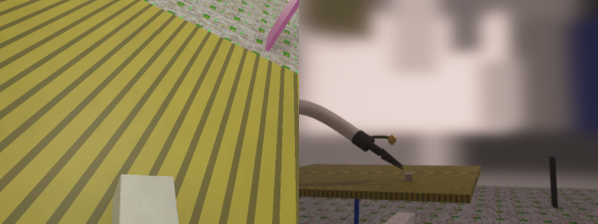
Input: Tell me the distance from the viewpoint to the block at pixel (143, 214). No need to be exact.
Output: 14cm from the camera.
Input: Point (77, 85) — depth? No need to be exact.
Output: It's about 23cm away.
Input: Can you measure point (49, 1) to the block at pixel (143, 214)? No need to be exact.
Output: Roughly 28cm.
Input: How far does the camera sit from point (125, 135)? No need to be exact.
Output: Close to 21cm.
